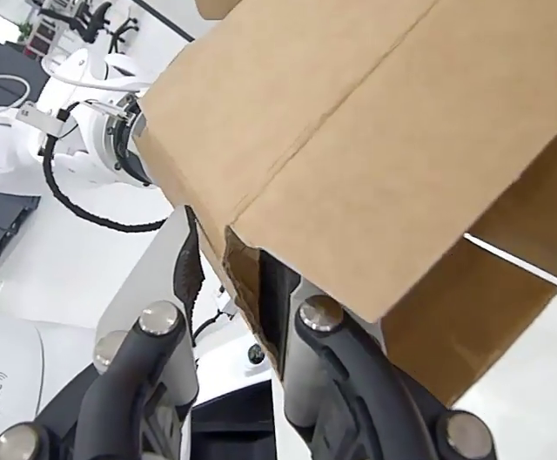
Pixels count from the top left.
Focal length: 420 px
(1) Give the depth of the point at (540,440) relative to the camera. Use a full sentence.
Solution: The point at (540,440) lies at roughly 26.4 centimetres from the camera.
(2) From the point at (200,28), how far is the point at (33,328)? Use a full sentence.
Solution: The Euclidean distance from the point at (200,28) to the point at (33,328) measures 72.7 centimetres.
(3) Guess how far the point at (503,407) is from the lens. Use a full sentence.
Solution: Measured from the camera, the point at (503,407) is 28.8 centimetres away.
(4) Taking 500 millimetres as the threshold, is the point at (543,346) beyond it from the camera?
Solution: no
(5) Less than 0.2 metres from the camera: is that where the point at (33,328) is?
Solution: no
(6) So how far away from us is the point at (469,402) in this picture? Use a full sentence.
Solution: The depth of the point at (469,402) is 30.5 centimetres.
